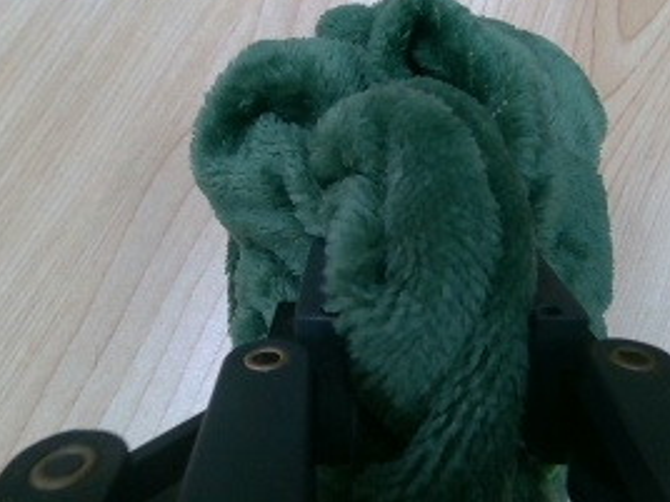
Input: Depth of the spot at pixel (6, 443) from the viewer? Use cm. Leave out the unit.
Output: 18.1
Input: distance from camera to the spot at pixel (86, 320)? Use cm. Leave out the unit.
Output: 18.6
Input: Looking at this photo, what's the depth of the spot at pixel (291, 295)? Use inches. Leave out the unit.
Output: 4.0
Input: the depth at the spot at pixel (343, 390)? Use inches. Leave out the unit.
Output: 2.8
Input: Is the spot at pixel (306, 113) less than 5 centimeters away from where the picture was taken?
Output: no
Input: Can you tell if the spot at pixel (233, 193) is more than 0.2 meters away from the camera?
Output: no
